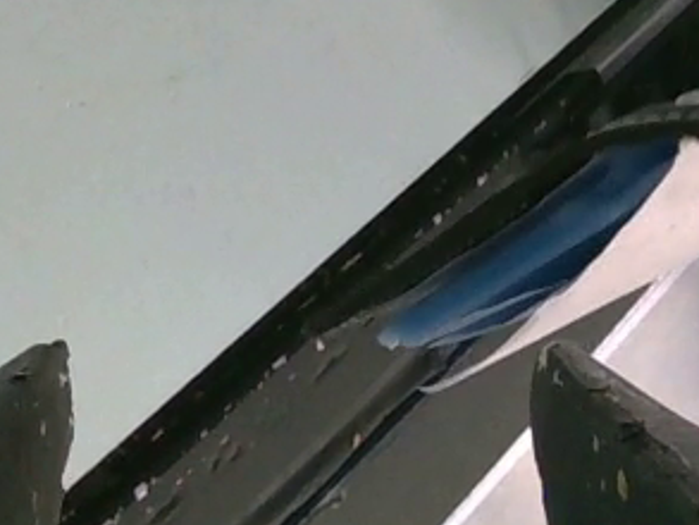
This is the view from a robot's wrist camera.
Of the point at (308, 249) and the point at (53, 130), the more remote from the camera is the point at (308, 249).
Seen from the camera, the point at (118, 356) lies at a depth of 0.386 metres.
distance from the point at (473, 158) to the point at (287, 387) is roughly 0.145 metres
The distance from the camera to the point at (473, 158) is 0.489 metres.
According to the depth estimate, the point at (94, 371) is 0.380 metres from the camera.
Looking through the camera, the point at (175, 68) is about 0.392 metres away.
